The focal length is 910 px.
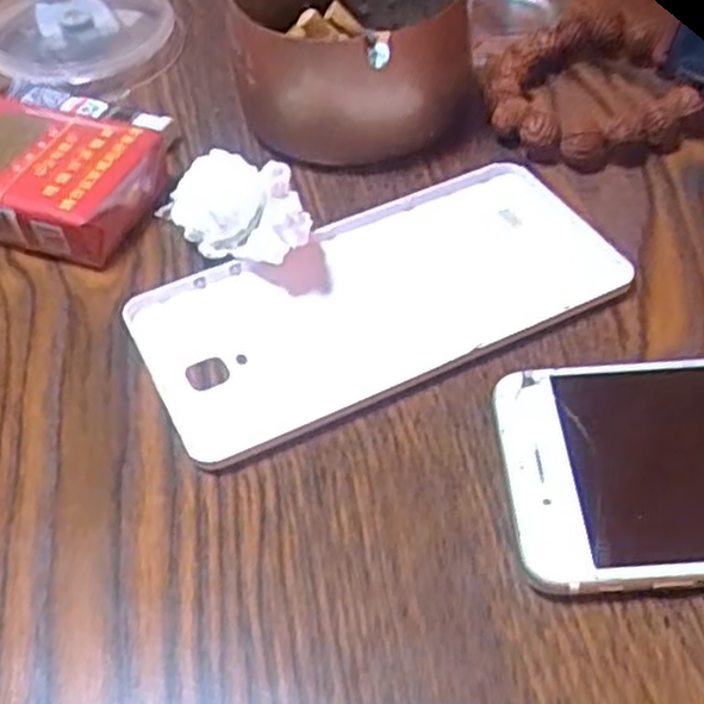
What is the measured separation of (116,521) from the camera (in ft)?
0.761

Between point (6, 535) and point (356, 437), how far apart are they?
0.094 metres

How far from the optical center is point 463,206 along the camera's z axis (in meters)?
0.308

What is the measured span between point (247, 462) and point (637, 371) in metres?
0.109

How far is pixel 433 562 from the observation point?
21.6cm

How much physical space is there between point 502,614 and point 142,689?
8.3cm

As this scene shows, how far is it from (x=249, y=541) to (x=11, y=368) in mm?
99

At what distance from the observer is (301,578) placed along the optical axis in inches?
8.56

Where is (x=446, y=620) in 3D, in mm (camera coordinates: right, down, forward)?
(22, 61, 205)

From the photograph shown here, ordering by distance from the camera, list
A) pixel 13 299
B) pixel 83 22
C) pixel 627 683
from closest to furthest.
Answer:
pixel 627 683
pixel 13 299
pixel 83 22

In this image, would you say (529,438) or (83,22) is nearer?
(529,438)

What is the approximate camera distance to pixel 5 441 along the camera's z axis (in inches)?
9.97

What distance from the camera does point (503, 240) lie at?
0.303 meters

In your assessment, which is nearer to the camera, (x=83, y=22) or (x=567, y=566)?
(x=567, y=566)

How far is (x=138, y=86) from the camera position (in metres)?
0.383

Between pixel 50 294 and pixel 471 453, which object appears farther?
pixel 50 294

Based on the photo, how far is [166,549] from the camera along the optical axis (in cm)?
22.6

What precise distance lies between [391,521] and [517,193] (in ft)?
0.432

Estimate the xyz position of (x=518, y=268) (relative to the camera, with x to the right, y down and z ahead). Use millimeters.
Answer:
(55, -27, 297)

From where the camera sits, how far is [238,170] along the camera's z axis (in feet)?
0.978

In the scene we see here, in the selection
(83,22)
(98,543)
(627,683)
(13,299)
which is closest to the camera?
(627,683)

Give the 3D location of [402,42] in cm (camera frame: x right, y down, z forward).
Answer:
(1.6, -9.9, 29.2)

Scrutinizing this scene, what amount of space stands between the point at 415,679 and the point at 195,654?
5.1cm
